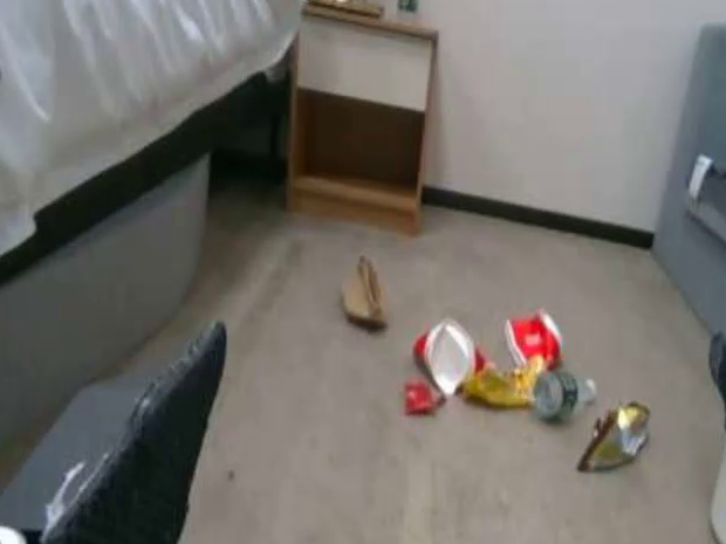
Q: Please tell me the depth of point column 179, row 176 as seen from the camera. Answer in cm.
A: around 113.7 centimeters
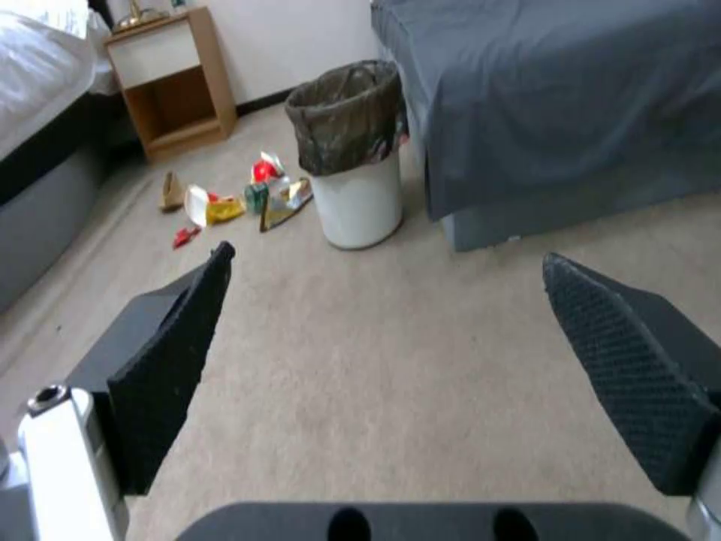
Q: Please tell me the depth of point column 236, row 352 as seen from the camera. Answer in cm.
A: around 69.8 centimeters
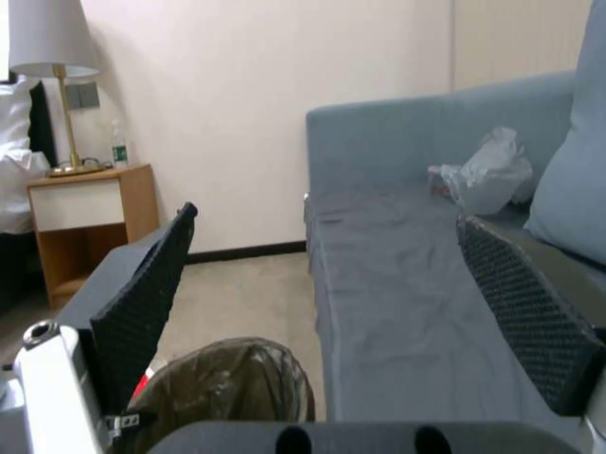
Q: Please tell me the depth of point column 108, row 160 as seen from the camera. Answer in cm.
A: around 151.6 centimeters
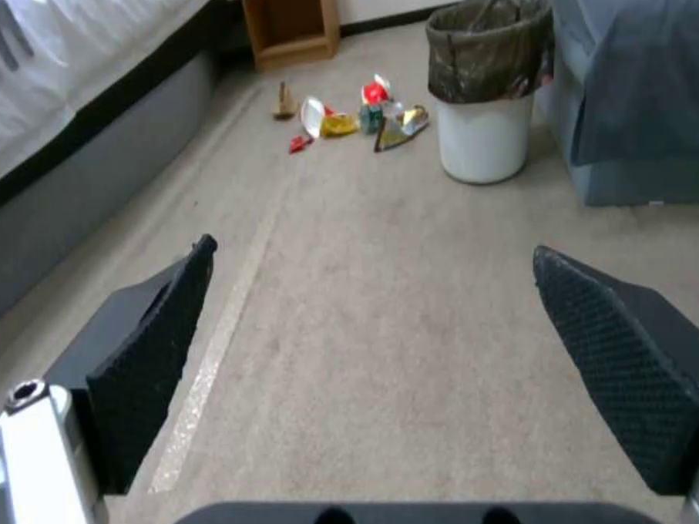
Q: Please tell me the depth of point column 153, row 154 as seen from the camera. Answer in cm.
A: around 125.5 centimeters
